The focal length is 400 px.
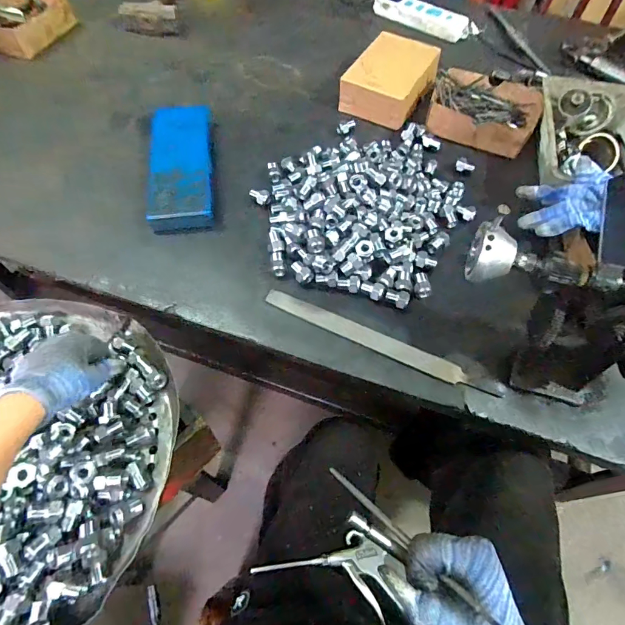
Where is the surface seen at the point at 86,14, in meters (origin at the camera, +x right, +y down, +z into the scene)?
(-0.495, -0.653, 0.878)

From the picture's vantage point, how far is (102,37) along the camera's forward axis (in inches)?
33.07

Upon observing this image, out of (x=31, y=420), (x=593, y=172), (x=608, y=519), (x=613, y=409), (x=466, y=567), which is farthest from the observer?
(x=608, y=519)

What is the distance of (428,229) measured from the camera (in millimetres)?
570

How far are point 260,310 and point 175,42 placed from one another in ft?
2.210

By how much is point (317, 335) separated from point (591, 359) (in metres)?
0.322

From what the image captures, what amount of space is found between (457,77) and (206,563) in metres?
1.084

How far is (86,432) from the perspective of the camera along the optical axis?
1.497 ft

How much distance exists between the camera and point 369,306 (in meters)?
0.517

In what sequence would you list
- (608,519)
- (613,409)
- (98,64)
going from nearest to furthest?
(613,409) < (98,64) < (608,519)

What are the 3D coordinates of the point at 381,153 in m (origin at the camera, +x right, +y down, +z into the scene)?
(0.110, -0.253, 0.640)

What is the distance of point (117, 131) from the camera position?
27.40 inches

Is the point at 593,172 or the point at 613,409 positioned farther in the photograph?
the point at 593,172

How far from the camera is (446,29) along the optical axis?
2.790 feet

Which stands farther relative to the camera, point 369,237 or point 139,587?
point 139,587

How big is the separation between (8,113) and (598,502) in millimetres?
1493

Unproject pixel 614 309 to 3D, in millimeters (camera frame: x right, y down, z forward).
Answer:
(271, -3, 360)

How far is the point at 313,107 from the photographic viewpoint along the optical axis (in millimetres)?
722

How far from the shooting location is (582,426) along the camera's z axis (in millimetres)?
453

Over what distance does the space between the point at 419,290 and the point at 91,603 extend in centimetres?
48.6

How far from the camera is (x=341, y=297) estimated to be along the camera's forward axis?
523 millimetres

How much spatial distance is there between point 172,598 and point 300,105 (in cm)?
99.6

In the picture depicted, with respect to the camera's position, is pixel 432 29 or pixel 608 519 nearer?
pixel 432 29
